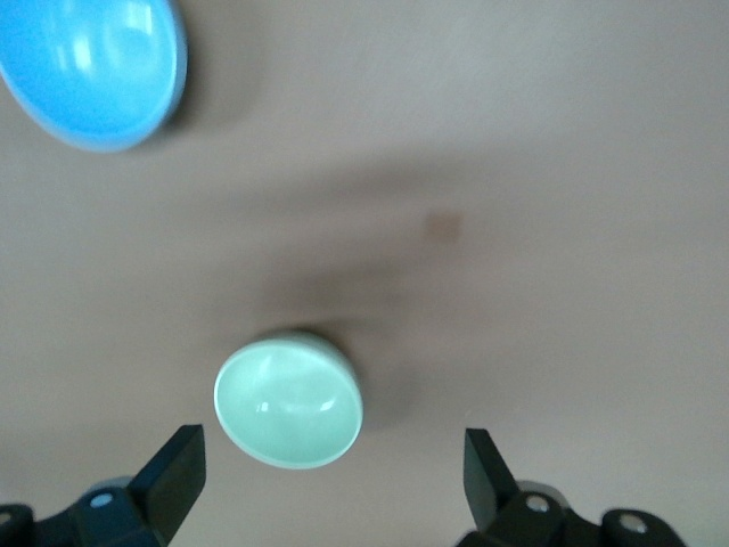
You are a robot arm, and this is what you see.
More than 51 mm wide: is that true of the green bowl? Answer: Yep.
In this picture, how far from the camera is the green bowl (mm)? Number only. Answer: 417
